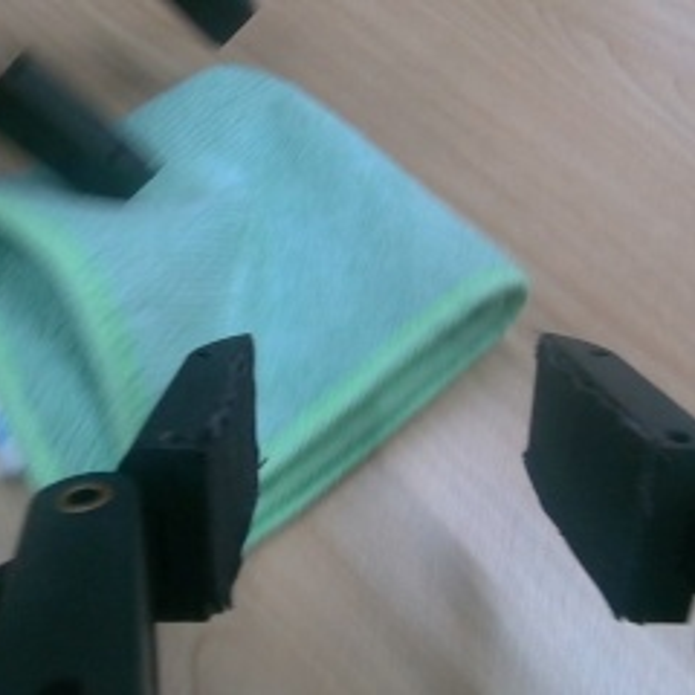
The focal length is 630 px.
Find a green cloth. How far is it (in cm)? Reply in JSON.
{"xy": [285, 241], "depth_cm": 17.6}
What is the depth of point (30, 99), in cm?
15.4
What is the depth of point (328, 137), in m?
0.18
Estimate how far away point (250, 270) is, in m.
0.17
